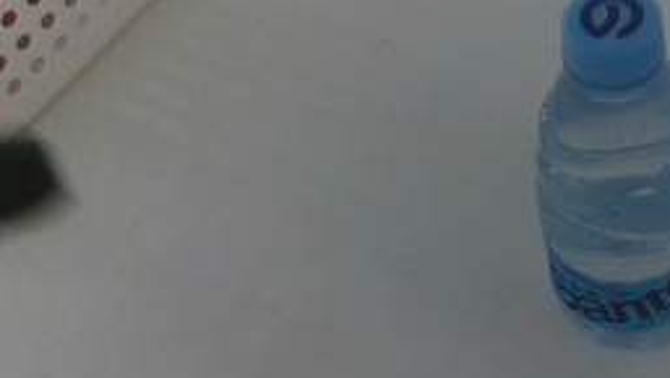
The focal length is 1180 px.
point (316,225) distance from viewpoint: 526 mm
depth at point (371,337): 487 mm
point (658,332)-point (102,285) closer to camera: Point (658,332)
